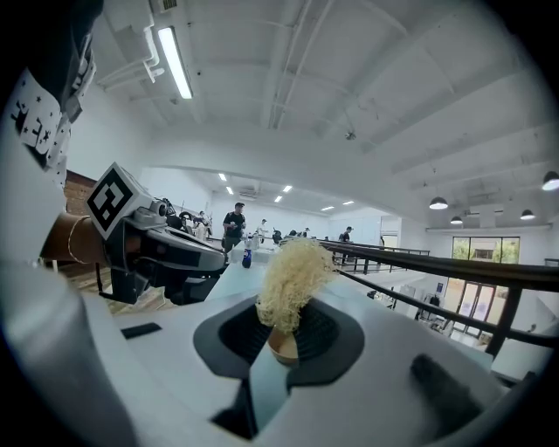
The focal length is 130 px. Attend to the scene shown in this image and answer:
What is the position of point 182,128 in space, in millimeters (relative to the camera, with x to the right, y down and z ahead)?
(-2428, -2366, 2366)

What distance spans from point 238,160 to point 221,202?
319.8cm

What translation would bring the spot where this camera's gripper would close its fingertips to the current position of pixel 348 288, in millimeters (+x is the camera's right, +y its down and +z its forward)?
(429, 354, 641)

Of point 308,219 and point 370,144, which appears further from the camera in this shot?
point 308,219

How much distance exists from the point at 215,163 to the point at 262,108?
61.99 inches

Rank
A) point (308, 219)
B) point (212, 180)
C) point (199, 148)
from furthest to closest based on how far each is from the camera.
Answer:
point (308, 219) > point (212, 180) > point (199, 148)

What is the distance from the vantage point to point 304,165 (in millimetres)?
3063

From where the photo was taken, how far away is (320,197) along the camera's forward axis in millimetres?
5110

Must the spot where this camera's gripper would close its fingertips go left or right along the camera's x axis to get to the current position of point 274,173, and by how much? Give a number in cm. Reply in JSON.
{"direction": "left", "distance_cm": 15.9}

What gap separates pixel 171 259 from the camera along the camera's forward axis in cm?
12.6

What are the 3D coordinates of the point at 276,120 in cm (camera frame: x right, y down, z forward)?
(-12.3, -236.4, 251.9)

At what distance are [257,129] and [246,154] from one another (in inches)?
27.51

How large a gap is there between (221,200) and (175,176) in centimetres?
208.4

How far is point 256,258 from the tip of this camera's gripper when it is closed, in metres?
1.782

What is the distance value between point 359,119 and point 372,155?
1495 mm

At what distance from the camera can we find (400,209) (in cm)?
387.3

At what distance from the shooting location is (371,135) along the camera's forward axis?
102.95 inches

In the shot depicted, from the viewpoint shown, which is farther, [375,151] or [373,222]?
[373,222]

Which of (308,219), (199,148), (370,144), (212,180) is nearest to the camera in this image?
(199,148)

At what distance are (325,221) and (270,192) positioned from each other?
2.873 m

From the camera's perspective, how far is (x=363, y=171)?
343.2 centimetres

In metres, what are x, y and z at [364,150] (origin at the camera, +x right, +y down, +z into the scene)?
(2.420, -2.180, 3.204)

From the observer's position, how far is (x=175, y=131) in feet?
7.643

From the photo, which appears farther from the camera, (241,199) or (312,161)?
(241,199)

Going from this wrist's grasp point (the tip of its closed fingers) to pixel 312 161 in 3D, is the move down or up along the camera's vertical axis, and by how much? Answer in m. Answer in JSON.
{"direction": "up", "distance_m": 1.637}

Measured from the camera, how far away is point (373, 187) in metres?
3.546

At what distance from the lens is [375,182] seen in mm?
3550
